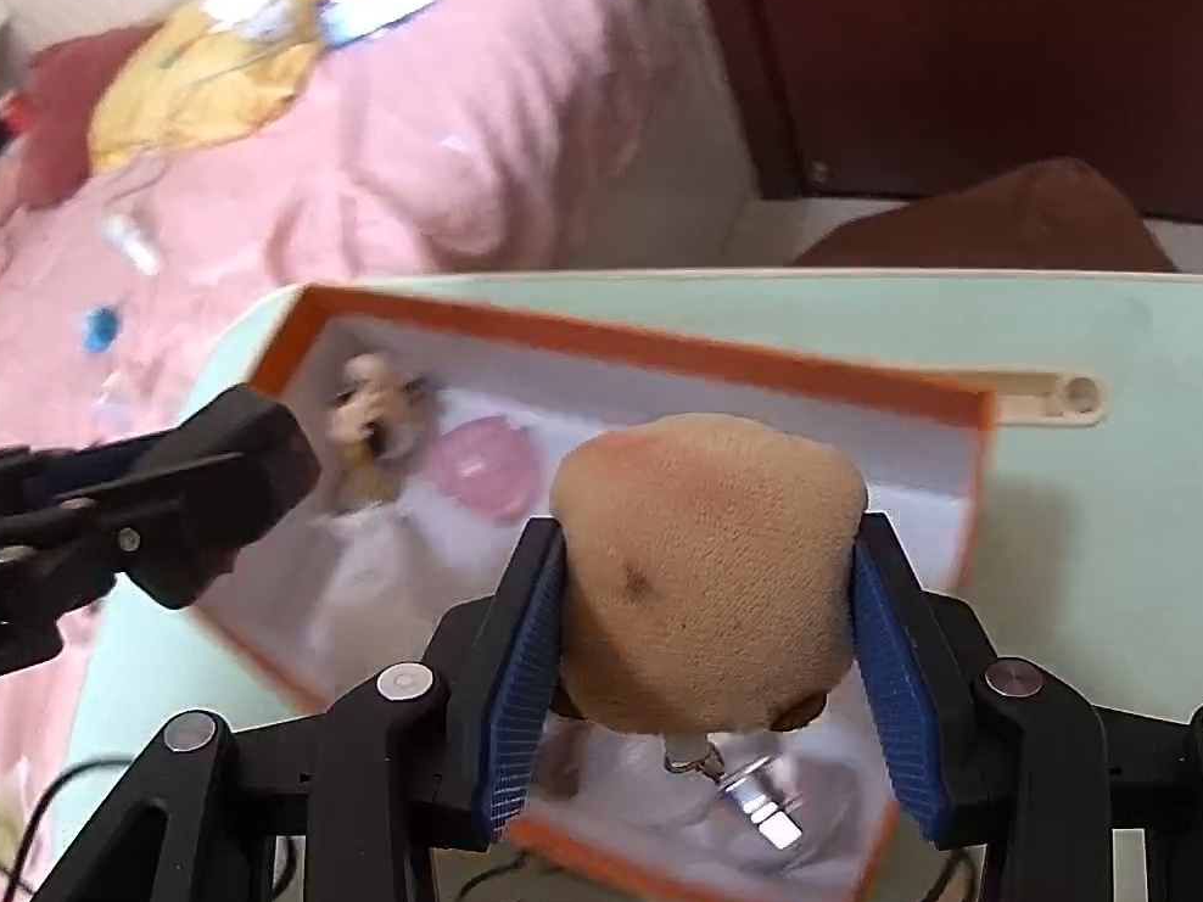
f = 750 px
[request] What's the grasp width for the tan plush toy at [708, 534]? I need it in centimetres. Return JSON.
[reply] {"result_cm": 4.1}
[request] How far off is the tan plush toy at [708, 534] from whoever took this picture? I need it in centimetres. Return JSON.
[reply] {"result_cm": 10.4}
